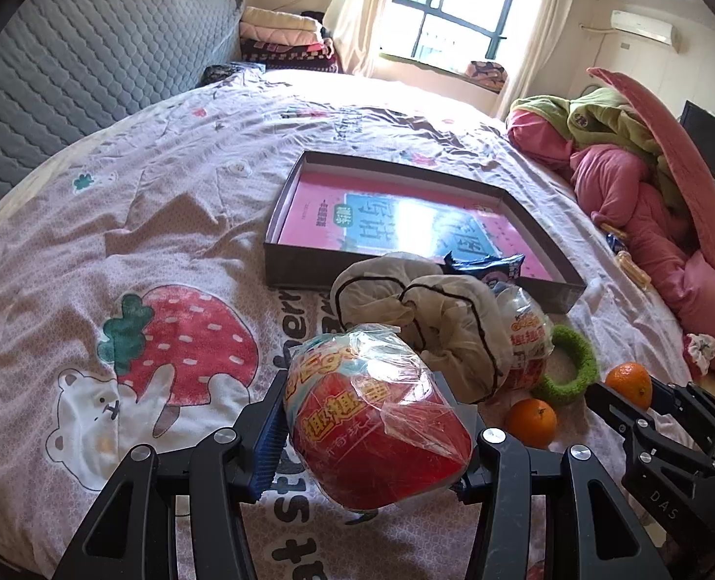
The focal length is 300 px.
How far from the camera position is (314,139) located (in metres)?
0.470

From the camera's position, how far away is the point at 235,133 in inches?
16.74

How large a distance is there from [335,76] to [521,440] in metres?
1.551

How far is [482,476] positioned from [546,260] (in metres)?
0.320

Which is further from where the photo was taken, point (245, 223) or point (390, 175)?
point (390, 175)

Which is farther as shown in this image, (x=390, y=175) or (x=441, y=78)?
(x=441, y=78)

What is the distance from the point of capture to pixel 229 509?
4.9cm

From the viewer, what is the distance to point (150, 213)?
9.84 inches

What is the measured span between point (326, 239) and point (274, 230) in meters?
0.052

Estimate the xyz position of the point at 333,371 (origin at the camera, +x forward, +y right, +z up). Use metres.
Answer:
(0.084, -0.007, -0.023)

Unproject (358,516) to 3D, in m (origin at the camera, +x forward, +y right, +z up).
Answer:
(0.112, 0.000, -0.106)

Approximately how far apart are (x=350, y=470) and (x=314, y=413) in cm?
1.9

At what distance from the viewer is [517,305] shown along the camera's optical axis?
0.529 feet

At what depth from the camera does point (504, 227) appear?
0.362m

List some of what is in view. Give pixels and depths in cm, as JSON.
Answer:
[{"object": "cream pouch", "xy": [446, 336], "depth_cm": 16.1}, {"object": "wrapped red toy egg", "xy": [378, 424], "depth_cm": 7.0}]

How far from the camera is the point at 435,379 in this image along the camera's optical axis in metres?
0.093

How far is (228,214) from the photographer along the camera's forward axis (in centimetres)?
27.8

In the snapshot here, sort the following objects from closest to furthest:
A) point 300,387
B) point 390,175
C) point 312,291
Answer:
1. point 300,387
2. point 312,291
3. point 390,175
